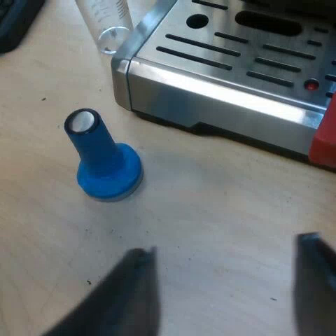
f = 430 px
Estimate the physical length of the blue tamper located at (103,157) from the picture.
7.4 centimetres end to end.
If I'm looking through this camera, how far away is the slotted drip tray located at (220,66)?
About 33.2 centimetres from the camera.
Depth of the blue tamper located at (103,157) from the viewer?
It's about 31.2 centimetres away.
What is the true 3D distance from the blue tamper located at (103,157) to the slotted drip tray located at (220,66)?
I get 11.3 centimetres.
